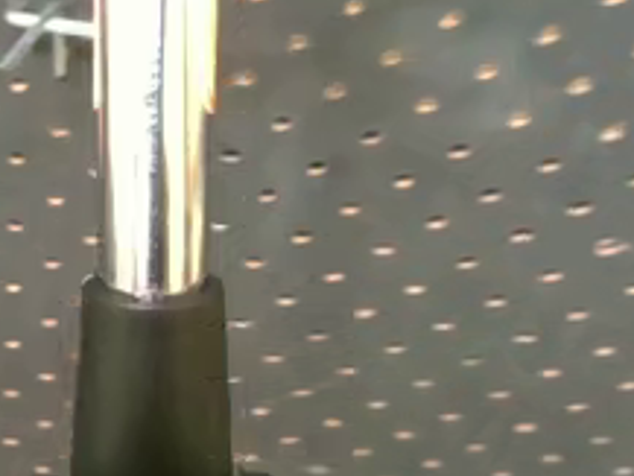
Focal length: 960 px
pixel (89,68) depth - 26.2 centimetres
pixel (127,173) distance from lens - 8.1 centimetres
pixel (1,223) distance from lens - 29.5 centimetres
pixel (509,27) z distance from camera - 25.7 centimetres
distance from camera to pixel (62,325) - 32.0 centimetres
